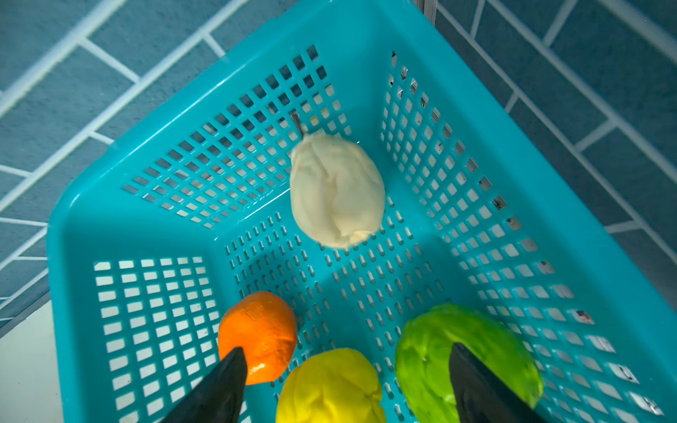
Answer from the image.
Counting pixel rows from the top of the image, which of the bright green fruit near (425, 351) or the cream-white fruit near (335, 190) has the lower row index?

the cream-white fruit

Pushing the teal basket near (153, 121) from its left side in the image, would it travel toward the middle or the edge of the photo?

the middle

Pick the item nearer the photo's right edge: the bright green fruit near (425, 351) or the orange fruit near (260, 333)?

the bright green fruit

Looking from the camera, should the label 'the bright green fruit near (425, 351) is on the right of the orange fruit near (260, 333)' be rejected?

no

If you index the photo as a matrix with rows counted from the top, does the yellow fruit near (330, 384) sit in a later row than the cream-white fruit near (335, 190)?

yes

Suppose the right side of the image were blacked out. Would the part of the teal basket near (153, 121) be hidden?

no

